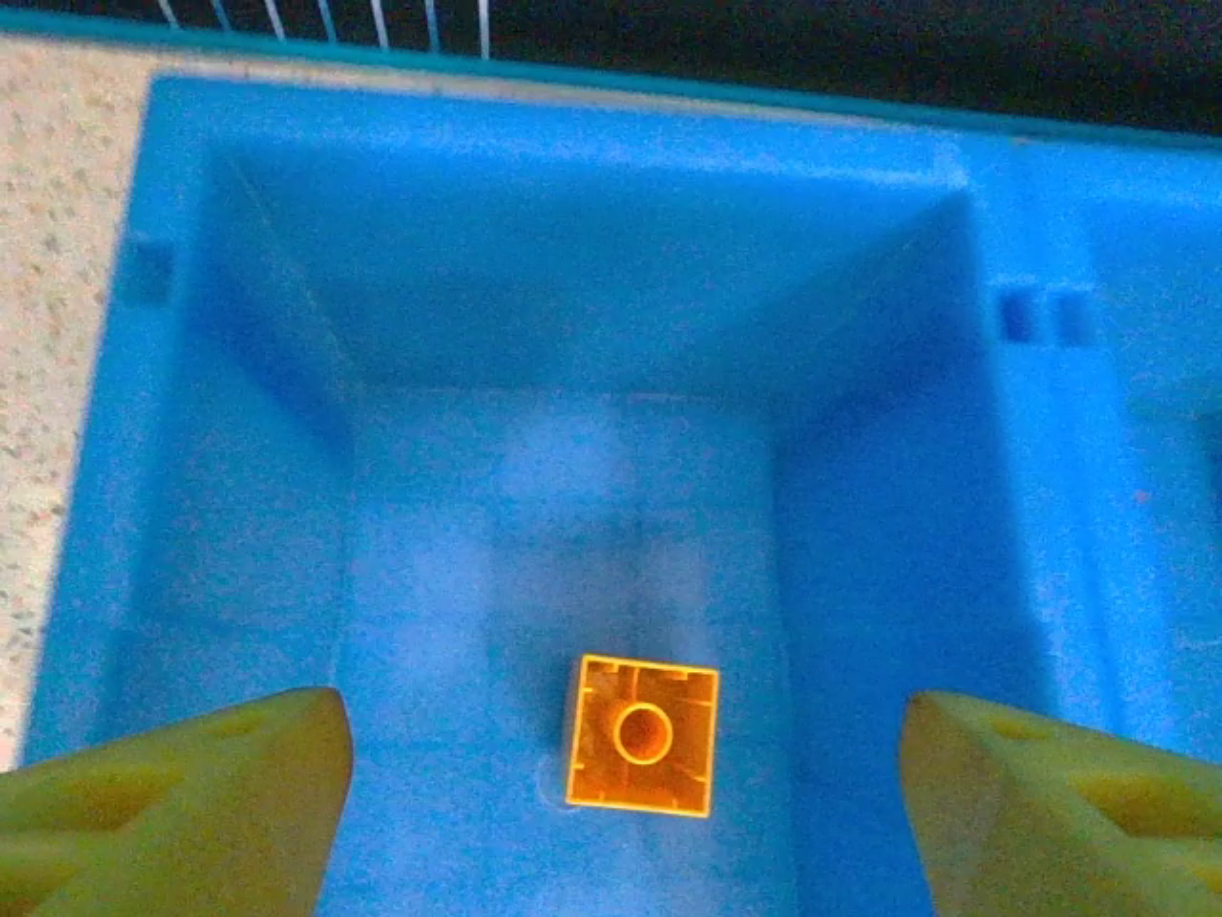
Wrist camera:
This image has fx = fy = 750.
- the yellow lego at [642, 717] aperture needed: 3.2 cm.
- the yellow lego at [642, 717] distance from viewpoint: 17.3 cm.
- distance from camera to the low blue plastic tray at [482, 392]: 22.5 cm.
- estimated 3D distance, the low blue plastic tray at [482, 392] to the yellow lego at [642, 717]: 10.6 cm.
